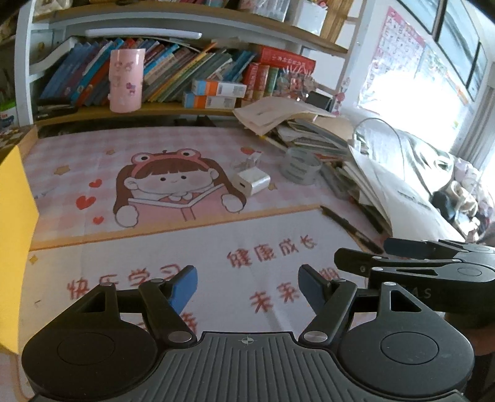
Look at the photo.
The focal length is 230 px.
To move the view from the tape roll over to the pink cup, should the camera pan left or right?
left
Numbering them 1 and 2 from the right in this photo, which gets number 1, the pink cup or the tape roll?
the tape roll
